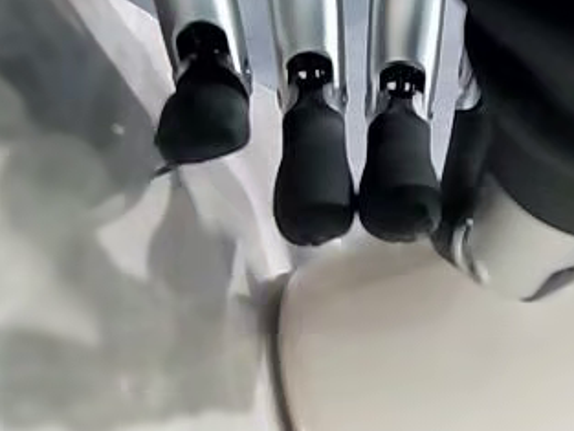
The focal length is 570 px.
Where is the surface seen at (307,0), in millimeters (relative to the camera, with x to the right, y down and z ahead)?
(4, -48, 125)

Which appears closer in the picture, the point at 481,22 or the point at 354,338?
the point at 481,22

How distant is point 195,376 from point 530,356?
7.4 cm

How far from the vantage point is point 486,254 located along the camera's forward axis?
0.113m

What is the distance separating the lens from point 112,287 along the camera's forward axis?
0.405 ft

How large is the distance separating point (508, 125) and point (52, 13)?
0.106 metres

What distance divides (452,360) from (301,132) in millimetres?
62

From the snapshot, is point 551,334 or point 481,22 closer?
point 481,22

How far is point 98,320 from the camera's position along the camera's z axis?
117 millimetres

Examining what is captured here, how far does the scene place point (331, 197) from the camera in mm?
121

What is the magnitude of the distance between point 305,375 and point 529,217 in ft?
0.261

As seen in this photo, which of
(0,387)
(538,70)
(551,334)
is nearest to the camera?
(538,70)

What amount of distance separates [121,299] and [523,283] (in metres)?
0.082

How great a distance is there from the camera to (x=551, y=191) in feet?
0.262

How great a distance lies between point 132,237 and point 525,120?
0.092 meters

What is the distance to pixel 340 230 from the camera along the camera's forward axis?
12.4 cm

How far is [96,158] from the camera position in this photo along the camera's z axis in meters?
0.132

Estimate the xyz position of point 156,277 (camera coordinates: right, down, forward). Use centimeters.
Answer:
(-2.9, 1.4, 13.7)

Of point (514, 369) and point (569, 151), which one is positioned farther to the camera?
point (514, 369)

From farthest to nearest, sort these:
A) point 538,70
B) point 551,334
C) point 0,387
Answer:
point 551,334 → point 0,387 → point 538,70

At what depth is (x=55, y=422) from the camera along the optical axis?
0.102 m

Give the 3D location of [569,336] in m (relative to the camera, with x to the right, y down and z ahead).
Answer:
(0.060, 0.026, 0.117)

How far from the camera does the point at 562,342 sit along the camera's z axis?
0.387 ft
